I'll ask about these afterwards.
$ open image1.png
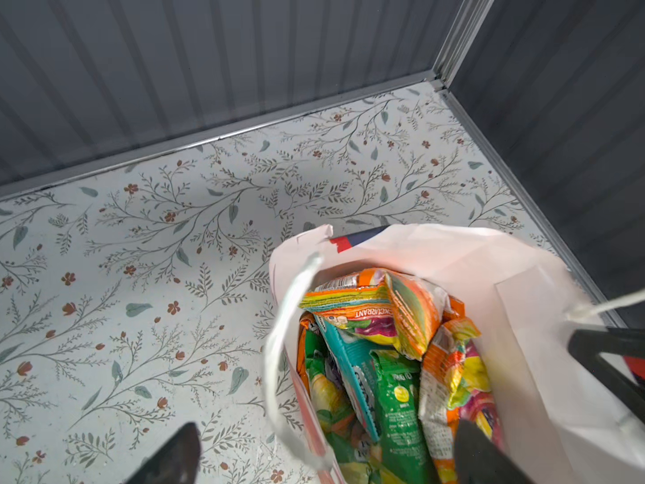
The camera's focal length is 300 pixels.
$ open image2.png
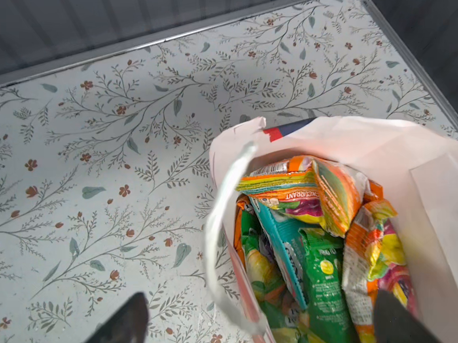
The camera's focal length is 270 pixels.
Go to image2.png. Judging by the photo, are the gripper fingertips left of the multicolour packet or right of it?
left
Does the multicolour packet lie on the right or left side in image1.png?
right
